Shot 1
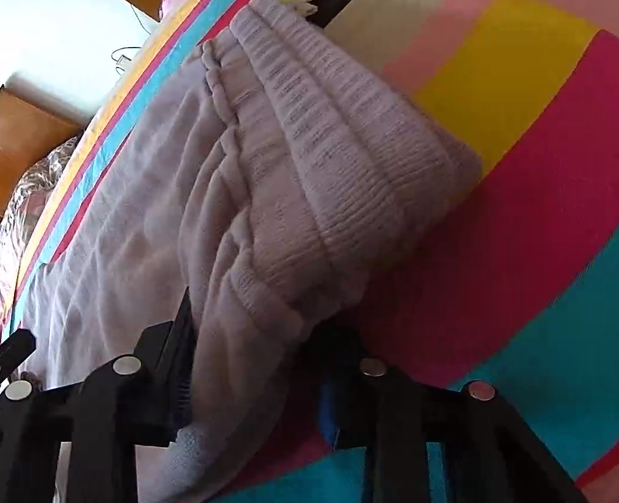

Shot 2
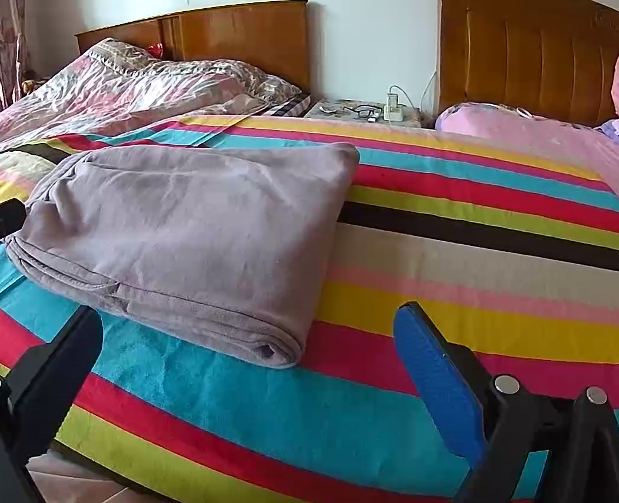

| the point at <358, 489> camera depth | 163 mm |
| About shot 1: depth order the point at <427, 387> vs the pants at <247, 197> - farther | the pants at <247, 197> |
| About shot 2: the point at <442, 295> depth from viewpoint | 281 mm |
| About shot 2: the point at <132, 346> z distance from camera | 228 mm |
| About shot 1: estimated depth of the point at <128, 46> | 1224 mm |
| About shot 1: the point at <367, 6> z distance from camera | 153 mm |
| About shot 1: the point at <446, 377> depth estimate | 95 mm |
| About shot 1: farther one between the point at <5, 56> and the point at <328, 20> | the point at <5, 56> |
